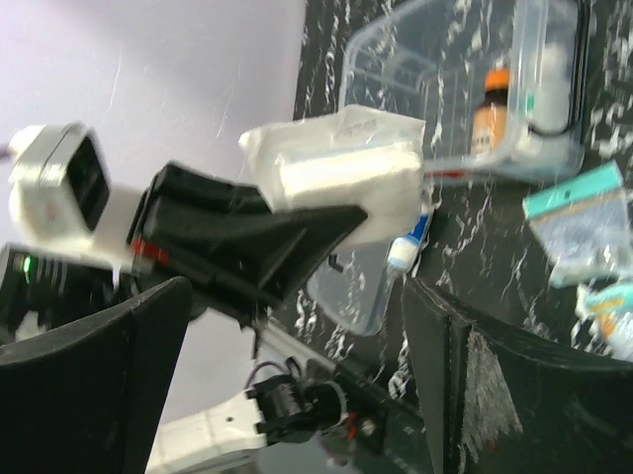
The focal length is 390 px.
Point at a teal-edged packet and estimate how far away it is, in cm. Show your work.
Location: (577, 217)
Edges: (568, 180), (602, 276)
Size in the image = sqrt((602 - 568)^2 + (276 - 180)^2) = 102 px
True size ≈ 8.9 cm
Depth = focal length * true size / size in the image = 390 * 8.9 / 102 = 34.0 cm
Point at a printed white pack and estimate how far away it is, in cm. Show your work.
Location: (357, 155)
Edges: (264, 197), (422, 160)
Size in the image = sqrt((422 - 264)^2 + (197 - 160)^2) = 162 px
True size ≈ 8.9 cm
Depth = focal length * true size / size in the image = 390 * 8.9 / 162 = 21.4 cm
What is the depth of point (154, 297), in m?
0.12
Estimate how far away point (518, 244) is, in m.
0.39
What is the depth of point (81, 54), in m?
0.62
